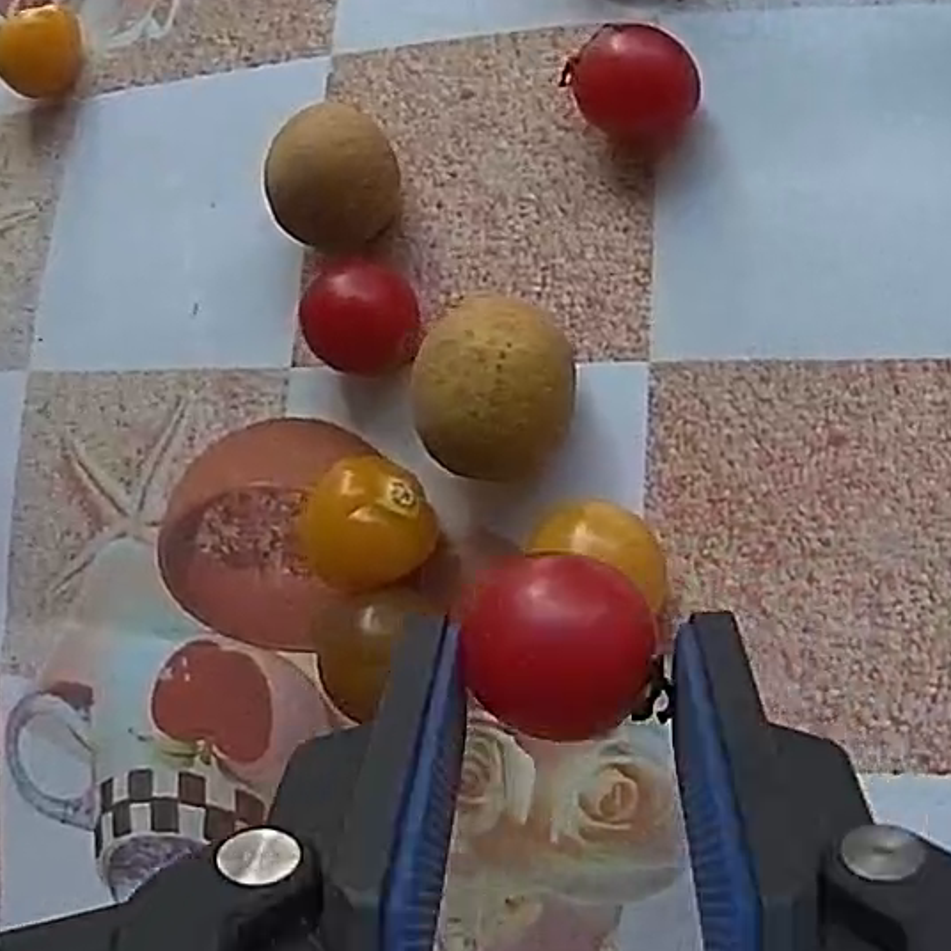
Which side of the red tomato near (x=554, y=634), left or right in the camera view, faces away from the yellow tomato near (x=368, y=529)? Format: JSON
Answer:
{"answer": "right"}
Which way, right or left in the camera view, would the red tomato near (x=554, y=634) need to slide to close the horizontal gap with the yellow tomato near (x=368, y=529)? Format: JSON
Answer:
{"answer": "left"}
Of the statements the red tomato near (x=554, y=634) is nearer or the cherry tomato near (x=357, y=313) is nearer, regarding closeness to the lens, which one is an error? Format: JSON
Answer:
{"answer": "the cherry tomato is nearer"}
